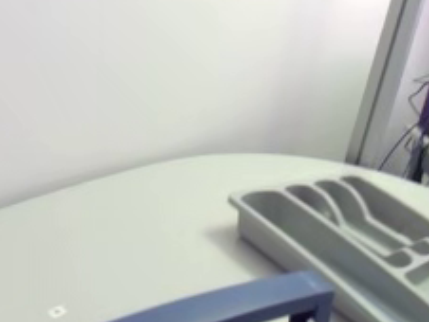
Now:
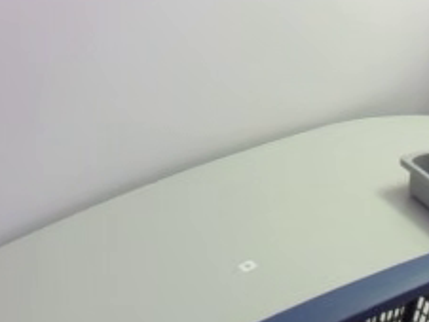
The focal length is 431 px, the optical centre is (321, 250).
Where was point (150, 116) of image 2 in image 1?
out of view
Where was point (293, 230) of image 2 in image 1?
[107, 273]
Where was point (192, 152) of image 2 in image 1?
[17, 186]
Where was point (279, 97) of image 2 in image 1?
[111, 130]
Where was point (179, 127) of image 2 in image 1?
[4, 158]
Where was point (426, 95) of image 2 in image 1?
[270, 134]
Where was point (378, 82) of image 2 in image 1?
[219, 118]
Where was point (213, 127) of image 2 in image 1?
[39, 160]
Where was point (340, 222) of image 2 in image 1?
[159, 265]
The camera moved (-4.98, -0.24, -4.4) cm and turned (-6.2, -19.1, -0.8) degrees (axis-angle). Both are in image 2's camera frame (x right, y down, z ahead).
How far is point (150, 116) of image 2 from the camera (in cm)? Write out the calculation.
Match in image 1: out of view, so can't triangulate
Depth by eye ≈ 60.6 cm
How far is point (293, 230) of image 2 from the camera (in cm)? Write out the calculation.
Match in image 1: (107, 273)
Lens distortion: too large to triangulate
Depth by eye ≈ 56.7 cm
